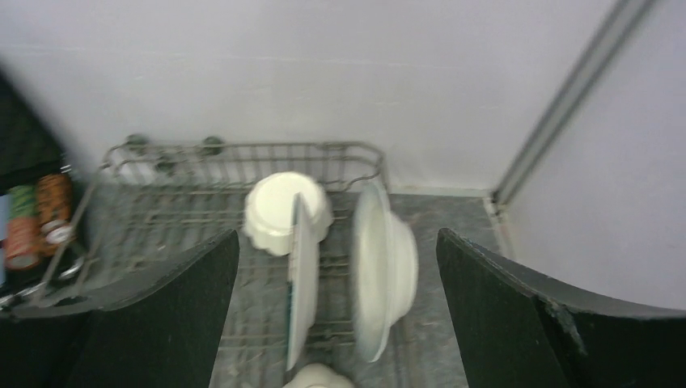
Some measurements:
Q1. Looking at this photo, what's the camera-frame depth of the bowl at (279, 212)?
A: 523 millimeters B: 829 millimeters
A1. A: 523 millimeters

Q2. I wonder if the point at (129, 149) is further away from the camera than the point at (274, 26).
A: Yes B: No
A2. A: Yes

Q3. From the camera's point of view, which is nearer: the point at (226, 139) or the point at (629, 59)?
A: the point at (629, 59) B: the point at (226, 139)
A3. A: the point at (629, 59)

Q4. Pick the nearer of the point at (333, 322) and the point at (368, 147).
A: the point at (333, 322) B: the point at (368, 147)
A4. A: the point at (333, 322)

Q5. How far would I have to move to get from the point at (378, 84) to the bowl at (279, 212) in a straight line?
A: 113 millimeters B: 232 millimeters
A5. B: 232 millimeters

